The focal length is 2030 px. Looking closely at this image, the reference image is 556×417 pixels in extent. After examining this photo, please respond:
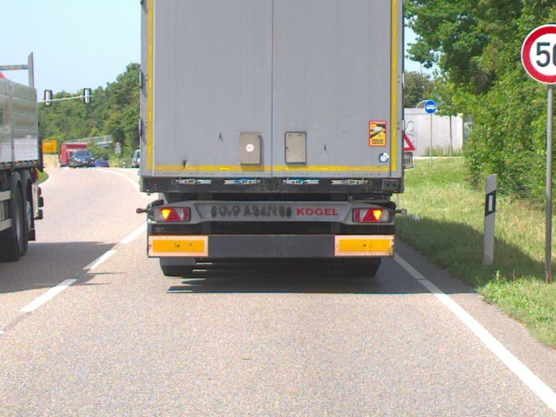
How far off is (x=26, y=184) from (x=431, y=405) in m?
14.8

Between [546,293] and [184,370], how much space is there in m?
6.07

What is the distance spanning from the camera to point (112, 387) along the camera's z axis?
1245 centimetres

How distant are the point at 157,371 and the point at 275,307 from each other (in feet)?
15.1

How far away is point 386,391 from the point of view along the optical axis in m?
12.3

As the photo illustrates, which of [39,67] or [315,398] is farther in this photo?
[39,67]

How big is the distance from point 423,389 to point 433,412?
1064 mm

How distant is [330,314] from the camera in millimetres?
17196

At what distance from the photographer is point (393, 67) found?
62.0 feet

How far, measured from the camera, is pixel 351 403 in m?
11.7

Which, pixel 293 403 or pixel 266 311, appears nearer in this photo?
pixel 293 403

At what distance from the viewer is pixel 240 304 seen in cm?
1829

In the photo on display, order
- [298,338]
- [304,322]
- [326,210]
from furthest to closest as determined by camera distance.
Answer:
1. [326,210]
2. [304,322]
3. [298,338]

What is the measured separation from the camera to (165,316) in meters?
17.2

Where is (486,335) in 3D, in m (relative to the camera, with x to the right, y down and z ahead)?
(1.61, 0.97, 15.64)

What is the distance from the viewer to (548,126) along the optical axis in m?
40.2

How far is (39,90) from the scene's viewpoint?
26.3 meters

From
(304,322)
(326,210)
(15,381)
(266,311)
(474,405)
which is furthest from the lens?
(326,210)

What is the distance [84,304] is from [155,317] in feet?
4.99

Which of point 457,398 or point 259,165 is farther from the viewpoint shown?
point 259,165

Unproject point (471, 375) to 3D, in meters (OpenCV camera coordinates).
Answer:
(1.25, 1.07, 13.05)

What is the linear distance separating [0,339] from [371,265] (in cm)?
680

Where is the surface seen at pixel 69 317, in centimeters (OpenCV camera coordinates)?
(-175, 91, 1704)
